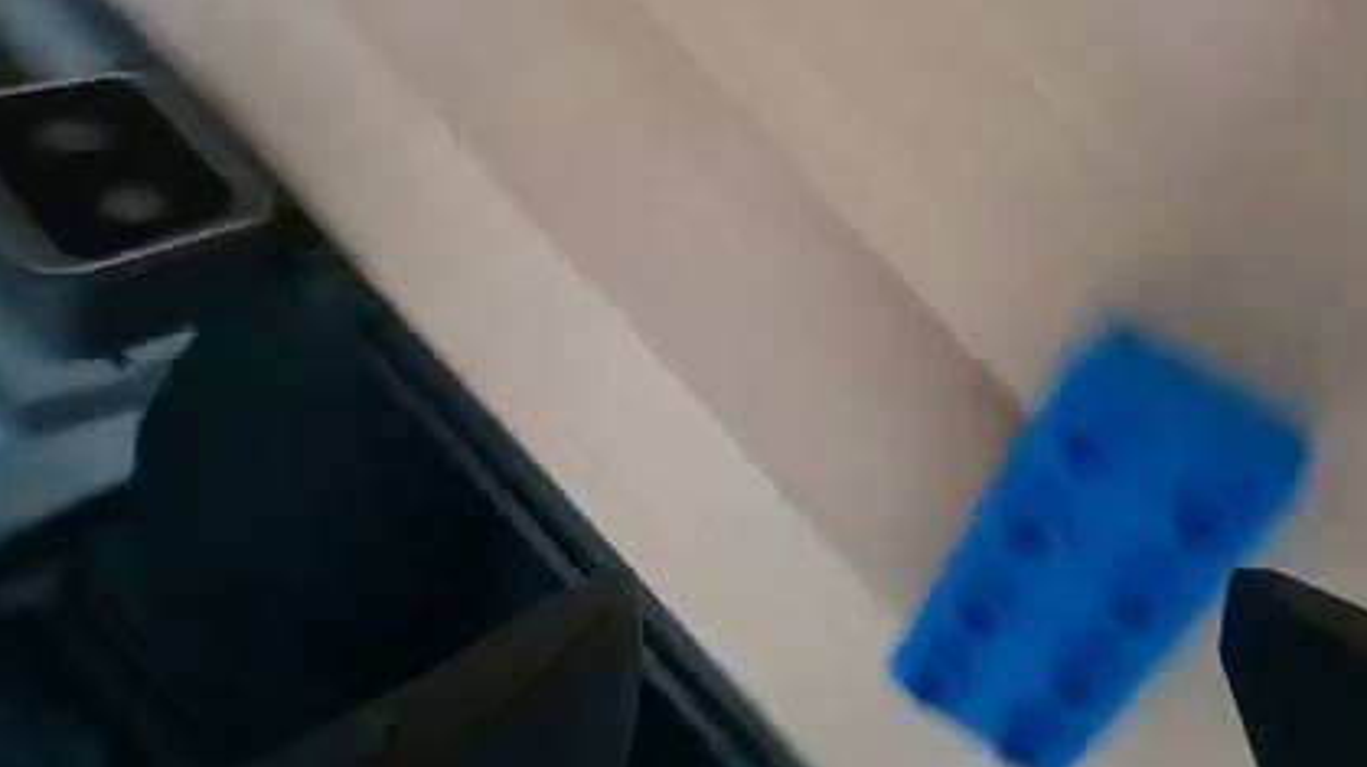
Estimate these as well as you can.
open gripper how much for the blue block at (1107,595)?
3 centimetres
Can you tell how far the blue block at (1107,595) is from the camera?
15 centimetres
